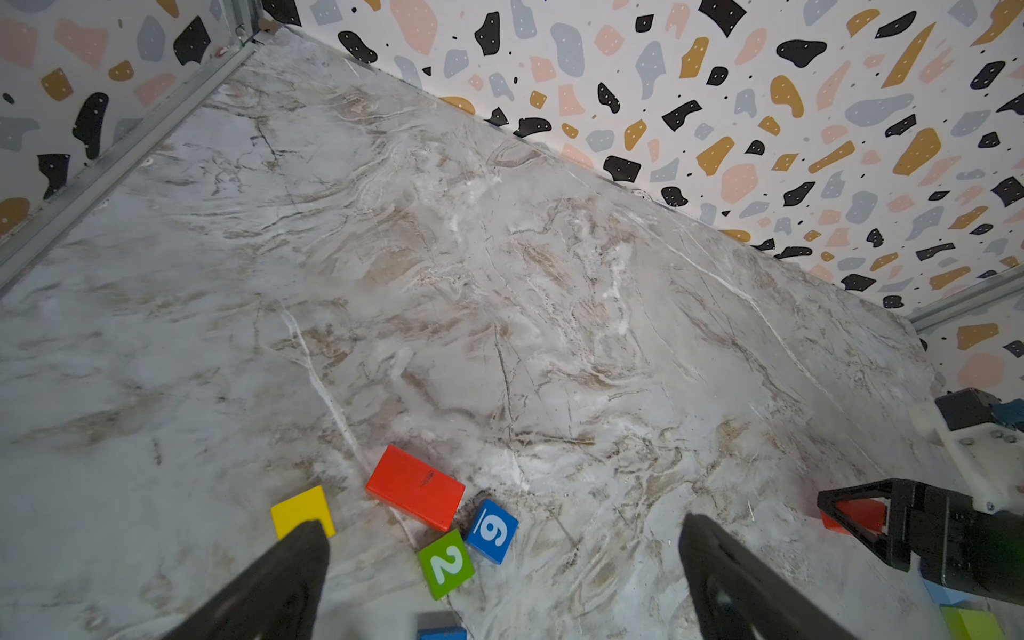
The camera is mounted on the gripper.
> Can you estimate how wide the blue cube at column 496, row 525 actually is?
0.030 m
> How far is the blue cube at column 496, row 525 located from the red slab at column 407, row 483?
0.072 m
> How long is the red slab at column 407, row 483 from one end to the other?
0.060 m
